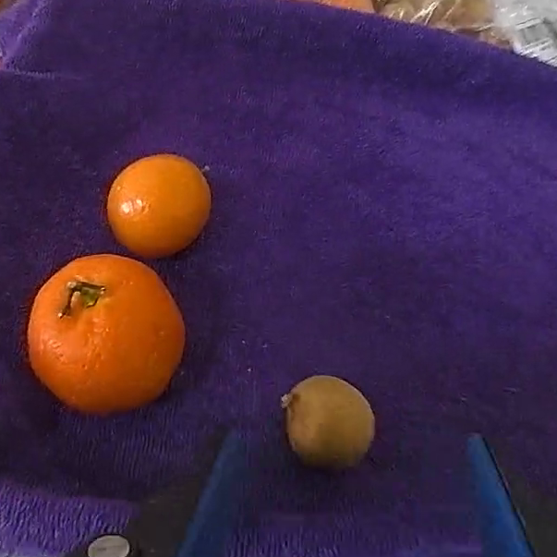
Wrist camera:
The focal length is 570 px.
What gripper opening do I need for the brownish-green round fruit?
about 25 mm
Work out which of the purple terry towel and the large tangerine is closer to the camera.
the large tangerine
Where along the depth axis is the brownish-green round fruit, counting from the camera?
about 145 mm
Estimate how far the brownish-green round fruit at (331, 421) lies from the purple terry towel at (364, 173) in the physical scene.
about 111 mm
